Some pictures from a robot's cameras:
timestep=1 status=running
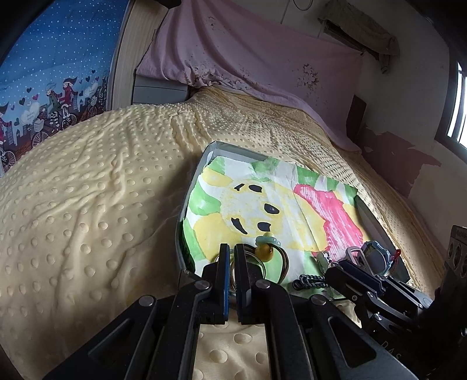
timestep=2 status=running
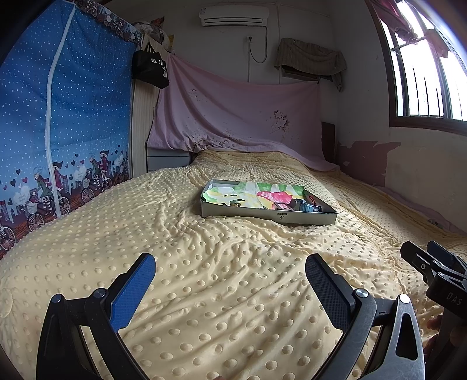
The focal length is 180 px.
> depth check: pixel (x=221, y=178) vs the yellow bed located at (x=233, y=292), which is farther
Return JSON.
{"result": "pixel (x=221, y=178)"}
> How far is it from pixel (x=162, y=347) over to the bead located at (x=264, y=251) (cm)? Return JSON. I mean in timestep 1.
{"result_cm": 13.4}
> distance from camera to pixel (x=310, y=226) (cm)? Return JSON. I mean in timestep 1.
{"result_cm": 24.0}
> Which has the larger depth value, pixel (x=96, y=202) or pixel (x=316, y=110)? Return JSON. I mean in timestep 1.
{"result": "pixel (x=316, y=110)"}
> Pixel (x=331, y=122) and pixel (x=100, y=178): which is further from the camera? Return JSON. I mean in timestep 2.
{"result": "pixel (x=331, y=122)"}
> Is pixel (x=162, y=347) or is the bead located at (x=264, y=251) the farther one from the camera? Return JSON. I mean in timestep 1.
{"result": "bead located at (x=264, y=251)"}
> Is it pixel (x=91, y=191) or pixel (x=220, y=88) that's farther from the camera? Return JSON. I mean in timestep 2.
{"result": "pixel (x=220, y=88)"}
